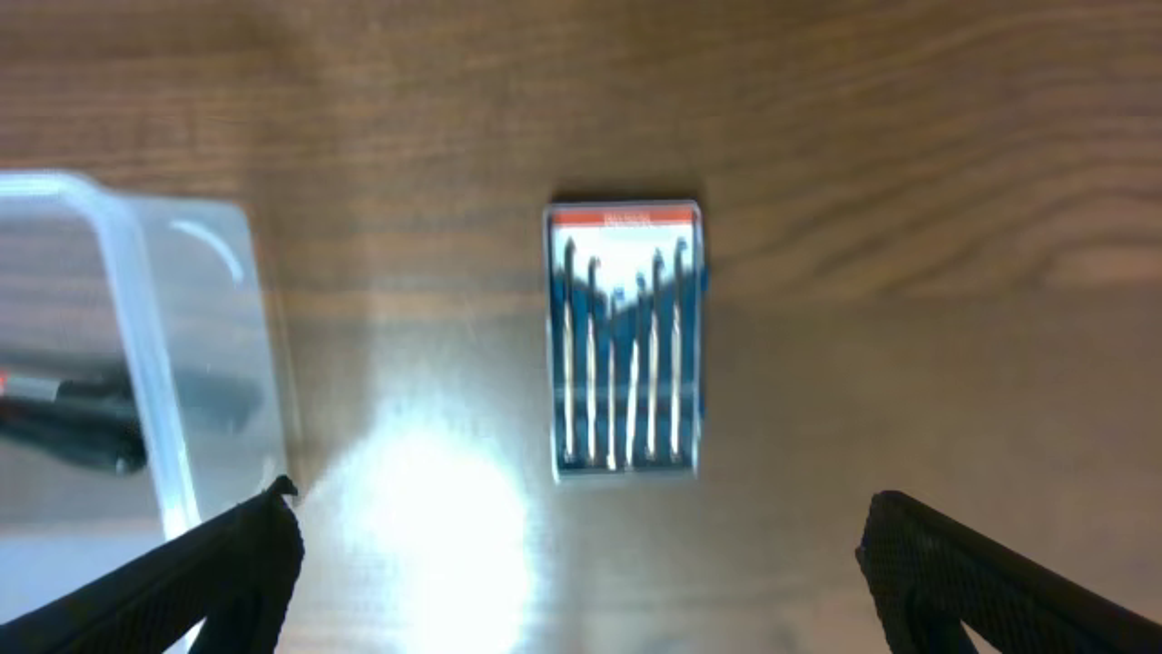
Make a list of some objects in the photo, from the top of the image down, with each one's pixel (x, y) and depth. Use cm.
1. needle pack: [627, 280]; 27.5 cm
2. clear plastic bin: [166, 291]; 27.6 cm

